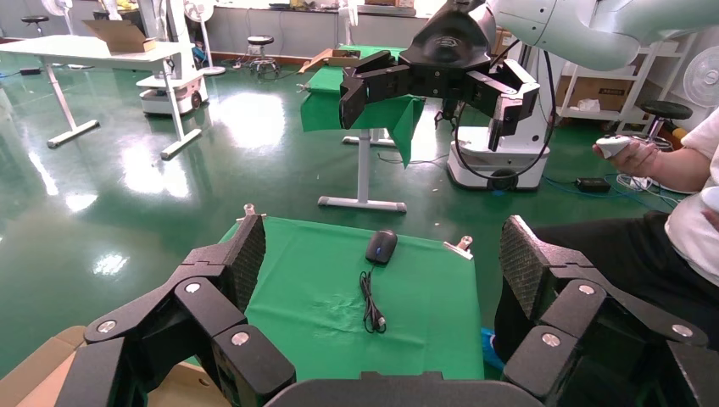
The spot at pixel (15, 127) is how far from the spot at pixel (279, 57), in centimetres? 316.2 cm
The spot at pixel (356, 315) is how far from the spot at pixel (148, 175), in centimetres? 240.5 cm
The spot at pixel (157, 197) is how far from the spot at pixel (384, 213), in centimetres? 144.7 cm
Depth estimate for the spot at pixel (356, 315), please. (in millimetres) 708 mm
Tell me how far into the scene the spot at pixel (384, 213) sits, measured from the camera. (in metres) 2.252 m
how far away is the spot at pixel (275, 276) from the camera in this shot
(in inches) 30.6 in
